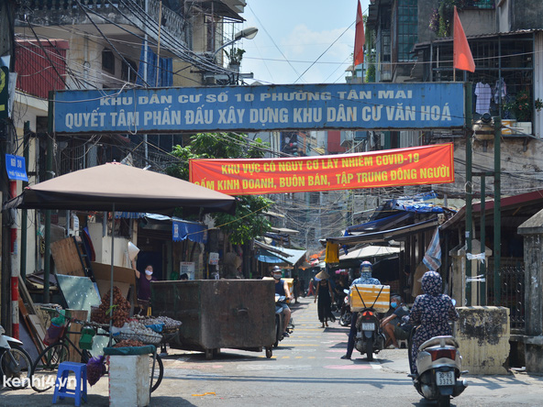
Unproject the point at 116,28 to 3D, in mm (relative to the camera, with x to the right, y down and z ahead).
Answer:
(-5222, -5868, 23876)

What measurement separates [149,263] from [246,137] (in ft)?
20.8

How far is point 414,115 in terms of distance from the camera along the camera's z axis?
12.5m

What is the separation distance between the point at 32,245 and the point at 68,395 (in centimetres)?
930

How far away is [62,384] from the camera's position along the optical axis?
830 centimetres

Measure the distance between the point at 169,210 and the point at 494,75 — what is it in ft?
56.5

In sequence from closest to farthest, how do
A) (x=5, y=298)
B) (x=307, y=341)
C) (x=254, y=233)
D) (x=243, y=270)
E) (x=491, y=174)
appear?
(x=5, y=298)
(x=491, y=174)
(x=307, y=341)
(x=254, y=233)
(x=243, y=270)

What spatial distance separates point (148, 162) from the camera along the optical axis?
25.6 m

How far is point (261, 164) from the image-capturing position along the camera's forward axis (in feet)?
43.8

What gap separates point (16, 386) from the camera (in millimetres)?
9010

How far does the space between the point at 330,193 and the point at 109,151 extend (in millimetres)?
35235

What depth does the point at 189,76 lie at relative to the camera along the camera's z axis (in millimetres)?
33529

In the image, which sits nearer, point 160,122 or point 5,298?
point 5,298

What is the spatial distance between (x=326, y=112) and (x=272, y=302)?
147 inches

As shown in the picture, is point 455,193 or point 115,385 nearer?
point 115,385

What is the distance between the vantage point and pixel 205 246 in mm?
31100

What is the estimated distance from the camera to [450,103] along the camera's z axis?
12.4 meters

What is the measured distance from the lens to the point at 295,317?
1269 inches

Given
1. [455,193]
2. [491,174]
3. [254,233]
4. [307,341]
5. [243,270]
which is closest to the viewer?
[491,174]

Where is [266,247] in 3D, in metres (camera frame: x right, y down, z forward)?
(-0.26, 2.25, 36.81)

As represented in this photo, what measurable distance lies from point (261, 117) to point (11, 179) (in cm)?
462

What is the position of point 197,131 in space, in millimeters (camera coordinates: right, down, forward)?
(-1345, -1312, 12965)
